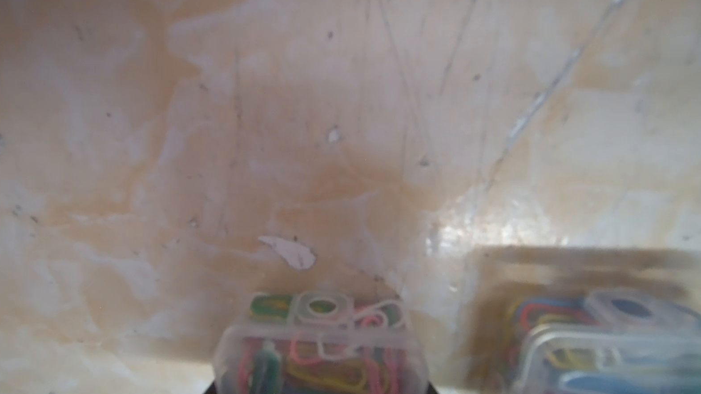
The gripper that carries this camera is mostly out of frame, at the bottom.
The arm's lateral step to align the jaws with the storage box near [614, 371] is 68 millimetres right.
